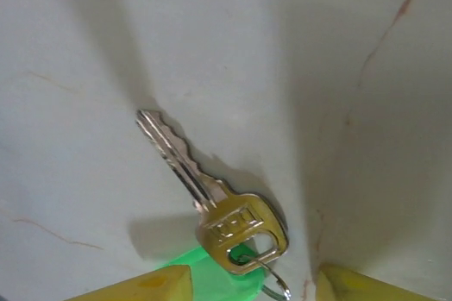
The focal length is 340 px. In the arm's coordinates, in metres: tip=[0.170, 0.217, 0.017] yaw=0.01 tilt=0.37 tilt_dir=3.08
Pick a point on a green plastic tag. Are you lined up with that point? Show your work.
Green plastic tag: at (221, 288)
Where the gripper would land: (258, 275)
Offset right in the picture ≈ -0.012 m
Offset up in the picture ≈ -0.008 m
Picture right, in the arm's axes = (cos(yaw), sin(yaw)) = (cos(0.01), sin(0.01)) = (1.000, 0.010)
Picture up, in the arm's axes = (-sin(yaw), cos(yaw)) = (-0.010, 1.000)
Move = offset right × picture right + offset up × picture up = -0.012 × (1.000, 0.010) + (-0.008) × (-0.010, 1.000) = (-0.012, -0.008) m
Goal = tip + move = (0.170, 0.217) + (-0.012, -0.008) = (0.158, 0.209) m
Length of the move = √((-0.012)² + (-0.008)²) = 0.014 m
Lined up (within 0.02 m)? 0.014 < 0.02, so yes
